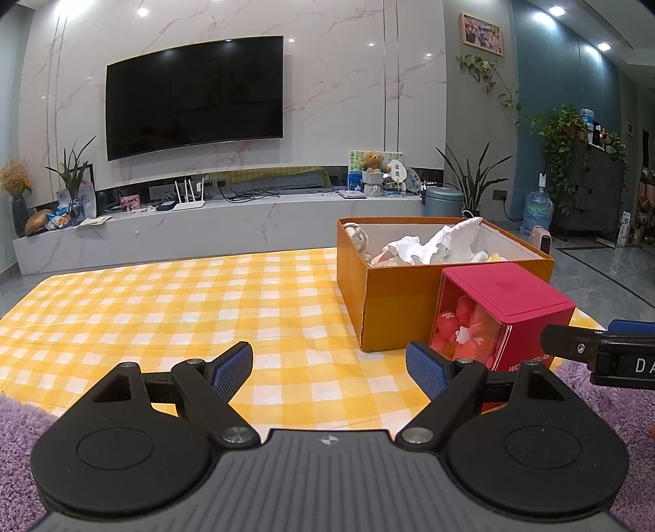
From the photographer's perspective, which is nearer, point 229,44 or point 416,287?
point 416,287

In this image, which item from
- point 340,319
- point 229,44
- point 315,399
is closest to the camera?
point 315,399

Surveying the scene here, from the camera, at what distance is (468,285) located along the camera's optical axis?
0.899 ft

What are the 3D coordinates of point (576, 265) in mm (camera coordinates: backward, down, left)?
(-1584, -55, -1714)

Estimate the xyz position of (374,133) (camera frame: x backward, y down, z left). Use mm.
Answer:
(-1835, -921, -301)

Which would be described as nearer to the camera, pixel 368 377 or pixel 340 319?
pixel 368 377

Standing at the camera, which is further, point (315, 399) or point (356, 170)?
point (356, 170)

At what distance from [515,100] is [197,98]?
7.642ft

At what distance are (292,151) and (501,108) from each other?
165.8cm

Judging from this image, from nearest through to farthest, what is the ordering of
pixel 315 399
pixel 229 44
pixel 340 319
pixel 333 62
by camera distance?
pixel 315 399 < pixel 340 319 < pixel 229 44 < pixel 333 62

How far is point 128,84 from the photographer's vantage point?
1310 millimetres

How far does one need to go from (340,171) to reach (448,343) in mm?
1778

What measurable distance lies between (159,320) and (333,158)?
1687 mm

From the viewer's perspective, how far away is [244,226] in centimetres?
172.4

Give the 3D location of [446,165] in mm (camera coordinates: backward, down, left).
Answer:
(-1986, -786, -849)

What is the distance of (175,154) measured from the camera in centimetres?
167.0

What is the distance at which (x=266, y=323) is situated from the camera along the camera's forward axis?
0.433m

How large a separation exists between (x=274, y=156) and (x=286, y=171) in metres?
0.126

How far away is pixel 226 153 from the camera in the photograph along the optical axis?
68.46 inches

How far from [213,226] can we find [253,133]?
604mm

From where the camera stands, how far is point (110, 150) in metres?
1.468

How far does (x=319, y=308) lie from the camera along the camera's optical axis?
1.538 feet

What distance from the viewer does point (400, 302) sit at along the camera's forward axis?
324mm
